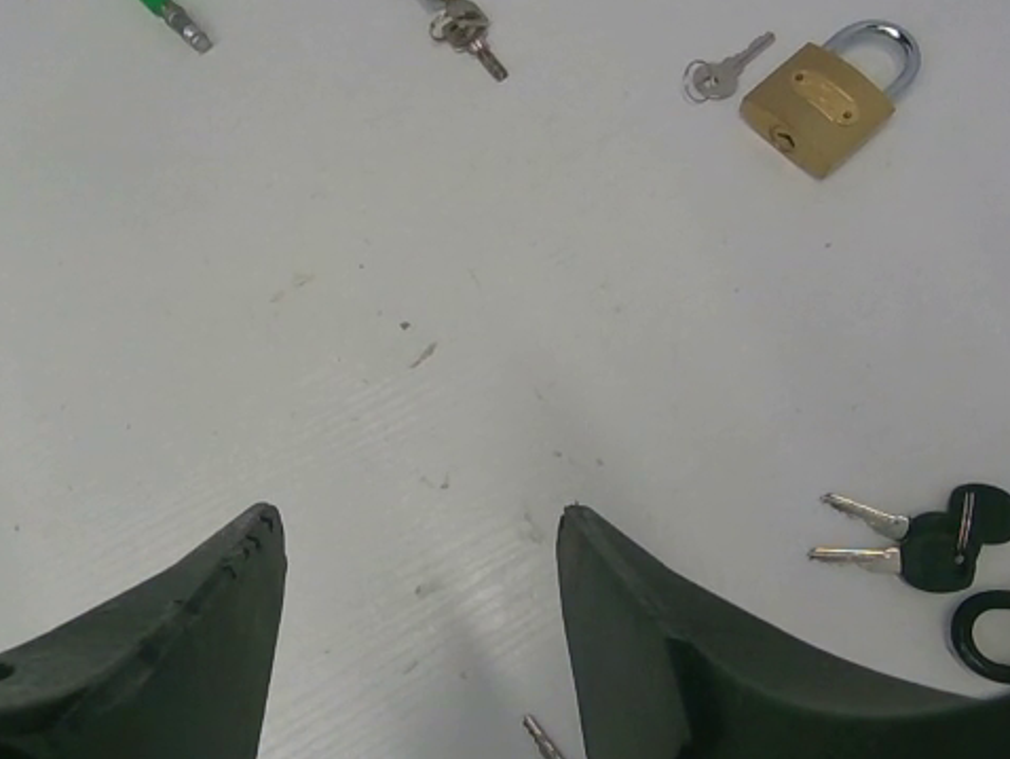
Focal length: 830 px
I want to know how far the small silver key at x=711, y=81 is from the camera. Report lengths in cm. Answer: ~36.5 cm
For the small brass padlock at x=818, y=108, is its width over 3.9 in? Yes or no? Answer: no
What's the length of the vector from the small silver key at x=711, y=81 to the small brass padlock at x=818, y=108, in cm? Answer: ~5.0 cm
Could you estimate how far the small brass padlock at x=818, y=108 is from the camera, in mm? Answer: ~338 mm
